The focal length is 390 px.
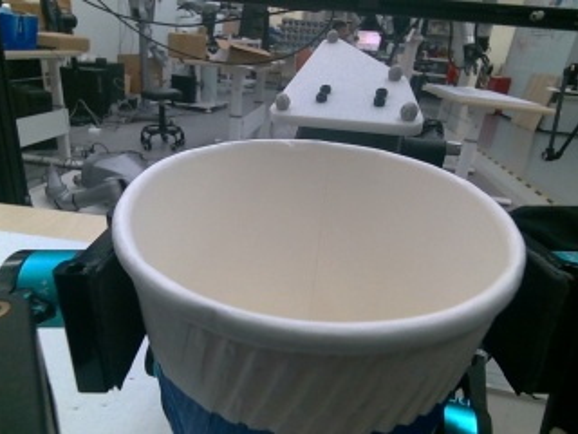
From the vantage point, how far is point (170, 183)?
0.295ft

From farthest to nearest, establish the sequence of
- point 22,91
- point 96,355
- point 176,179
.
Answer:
1. point 22,91
2. point 176,179
3. point 96,355

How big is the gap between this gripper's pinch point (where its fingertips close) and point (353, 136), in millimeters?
54

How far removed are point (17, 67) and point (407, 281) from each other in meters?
3.142

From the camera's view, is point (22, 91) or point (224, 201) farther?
point (22, 91)

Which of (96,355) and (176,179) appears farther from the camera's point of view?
(176,179)

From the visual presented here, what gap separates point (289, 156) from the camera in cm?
10.4

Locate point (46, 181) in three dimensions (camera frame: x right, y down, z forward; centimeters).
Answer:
(-127.5, -18.5, 196.9)

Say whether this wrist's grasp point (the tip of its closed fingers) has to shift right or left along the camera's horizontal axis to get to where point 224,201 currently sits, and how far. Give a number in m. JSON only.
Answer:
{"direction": "left", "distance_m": 0.021}

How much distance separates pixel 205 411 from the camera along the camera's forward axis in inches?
2.51

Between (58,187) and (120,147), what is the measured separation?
105.8 cm

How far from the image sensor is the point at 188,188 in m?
0.095

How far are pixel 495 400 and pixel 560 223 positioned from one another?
1.118m

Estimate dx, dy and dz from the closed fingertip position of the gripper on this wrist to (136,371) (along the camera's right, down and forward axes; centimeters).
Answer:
(-12.6, 11.7, 19.1)

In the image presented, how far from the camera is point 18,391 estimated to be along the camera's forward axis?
47 mm

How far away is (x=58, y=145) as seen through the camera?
7.753 ft

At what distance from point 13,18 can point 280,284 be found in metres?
2.355

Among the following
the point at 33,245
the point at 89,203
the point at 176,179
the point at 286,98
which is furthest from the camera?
the point at 89,203

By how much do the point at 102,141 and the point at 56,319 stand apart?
319.3cm

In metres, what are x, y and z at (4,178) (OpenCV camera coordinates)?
(-0.845, -0.115, 1.104)

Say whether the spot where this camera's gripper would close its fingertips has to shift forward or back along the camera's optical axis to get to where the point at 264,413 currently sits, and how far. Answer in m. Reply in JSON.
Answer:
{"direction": "back", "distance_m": 0.055}

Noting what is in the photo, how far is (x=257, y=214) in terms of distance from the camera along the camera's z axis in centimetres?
10.6

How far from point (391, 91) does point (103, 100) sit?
3.799 metres

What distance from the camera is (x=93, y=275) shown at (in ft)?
0.218

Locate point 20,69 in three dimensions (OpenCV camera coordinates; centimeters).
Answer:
(-178.7, -98.2, 247.8)

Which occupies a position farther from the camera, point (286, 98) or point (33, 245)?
point (33, 245)

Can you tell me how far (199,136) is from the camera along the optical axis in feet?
11.565
